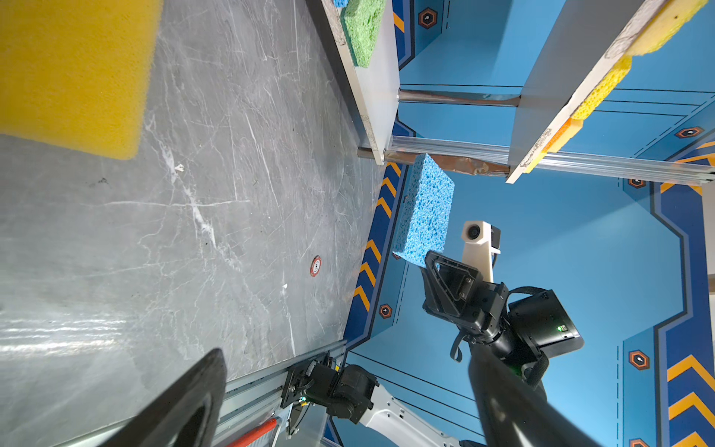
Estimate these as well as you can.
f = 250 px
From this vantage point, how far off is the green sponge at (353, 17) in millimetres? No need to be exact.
Roughly 283 mm.
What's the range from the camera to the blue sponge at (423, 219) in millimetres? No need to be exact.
Roughly 299 mm.
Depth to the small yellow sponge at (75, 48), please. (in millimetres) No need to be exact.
Roughly 128 mm.
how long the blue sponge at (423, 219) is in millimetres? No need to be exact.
Roughly 121 mm.
